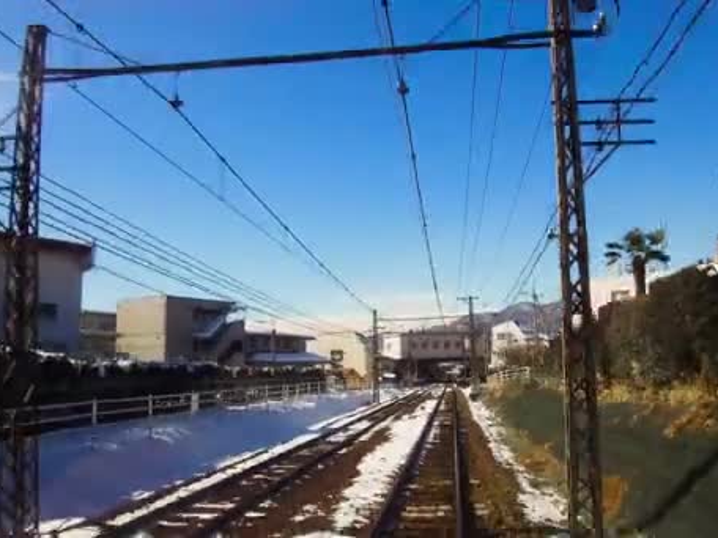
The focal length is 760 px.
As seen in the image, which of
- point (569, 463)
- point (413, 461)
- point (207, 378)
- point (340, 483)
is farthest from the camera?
point (207, 378)

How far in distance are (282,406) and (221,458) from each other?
67.1ft

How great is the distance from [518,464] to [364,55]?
13.2m

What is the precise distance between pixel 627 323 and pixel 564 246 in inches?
411

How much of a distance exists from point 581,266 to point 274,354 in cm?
6992

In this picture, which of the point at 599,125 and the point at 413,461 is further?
the point at 413,461

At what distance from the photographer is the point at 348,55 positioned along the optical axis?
10.4 m

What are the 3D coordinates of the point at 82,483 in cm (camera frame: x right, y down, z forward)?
(-569, 443, 1602)

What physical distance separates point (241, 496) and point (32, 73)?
28.9 ft

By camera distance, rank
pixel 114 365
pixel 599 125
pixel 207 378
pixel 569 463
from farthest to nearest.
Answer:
pixel 207 378
pixel 114 365
pixel 599 125
pixel 569 463

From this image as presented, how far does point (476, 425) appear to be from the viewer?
34.8 metres

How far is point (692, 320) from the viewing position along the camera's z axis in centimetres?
1527

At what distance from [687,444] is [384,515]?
16.9 ft

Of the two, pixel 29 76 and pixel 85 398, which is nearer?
pixel 29 76

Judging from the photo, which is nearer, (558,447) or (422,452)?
(558,447)

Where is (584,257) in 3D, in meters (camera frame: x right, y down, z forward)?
(3.13, -0.16, 10.45)

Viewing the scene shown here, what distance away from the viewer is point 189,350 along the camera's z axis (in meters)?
72.0

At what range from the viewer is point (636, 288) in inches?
1295

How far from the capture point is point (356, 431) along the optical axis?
32.6 metres

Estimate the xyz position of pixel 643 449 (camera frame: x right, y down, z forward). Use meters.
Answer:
(4.78, 3.04, 12.65)

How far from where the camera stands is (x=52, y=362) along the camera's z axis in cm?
2214

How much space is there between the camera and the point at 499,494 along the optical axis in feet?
49.0

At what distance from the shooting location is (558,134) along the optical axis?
35.0ft
